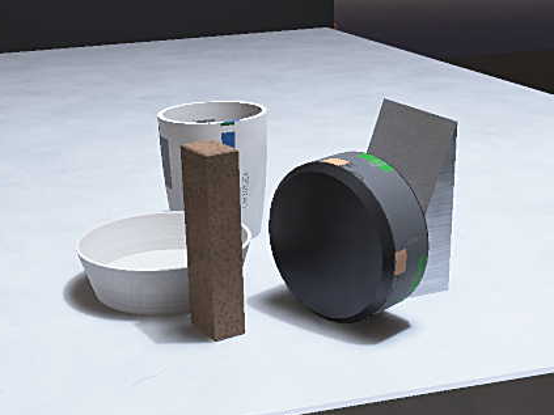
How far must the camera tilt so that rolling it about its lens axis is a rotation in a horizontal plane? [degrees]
72
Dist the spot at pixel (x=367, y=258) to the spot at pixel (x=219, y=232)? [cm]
7
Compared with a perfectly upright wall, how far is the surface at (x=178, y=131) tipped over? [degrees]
0
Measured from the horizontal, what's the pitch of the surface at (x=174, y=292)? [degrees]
73
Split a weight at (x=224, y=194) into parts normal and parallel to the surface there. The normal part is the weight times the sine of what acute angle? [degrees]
0
